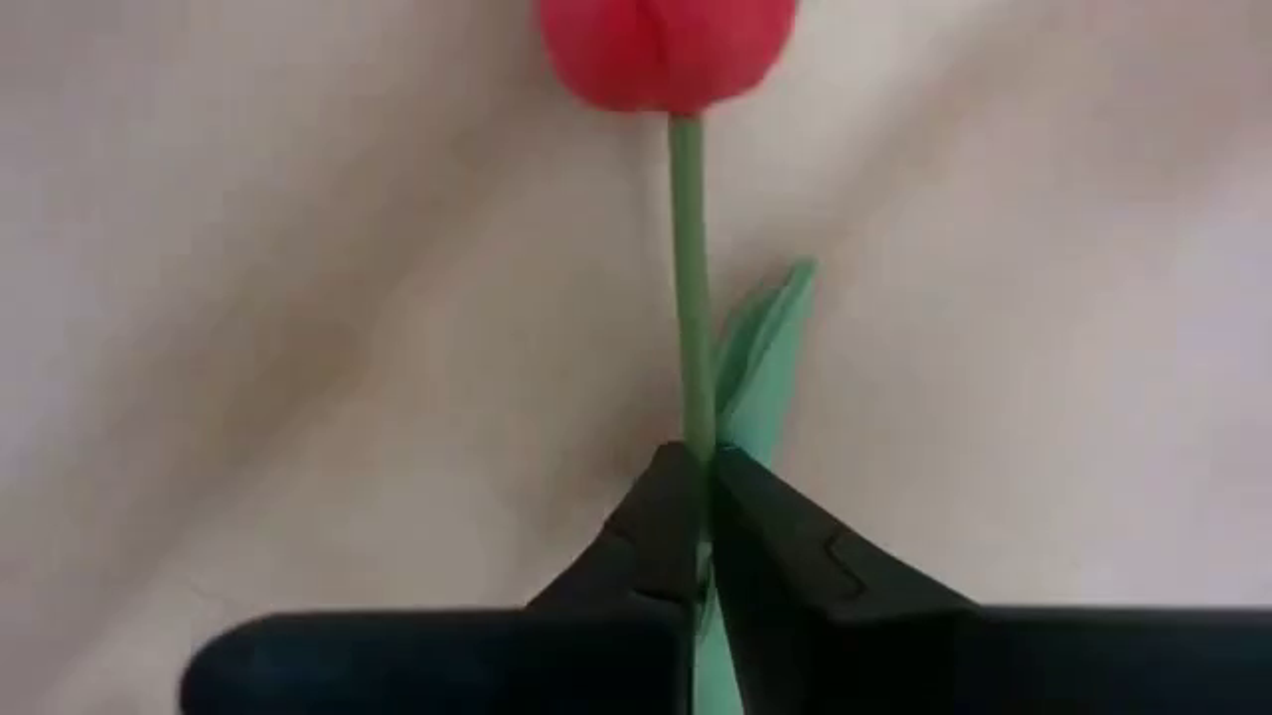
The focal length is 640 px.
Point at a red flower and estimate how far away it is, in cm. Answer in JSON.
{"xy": [668, 56], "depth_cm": 8.2}
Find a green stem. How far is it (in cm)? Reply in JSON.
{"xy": [686, 126], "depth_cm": 9.4}
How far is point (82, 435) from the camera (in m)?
0.092
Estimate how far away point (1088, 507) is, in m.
0.131
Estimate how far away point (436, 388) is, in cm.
10.0
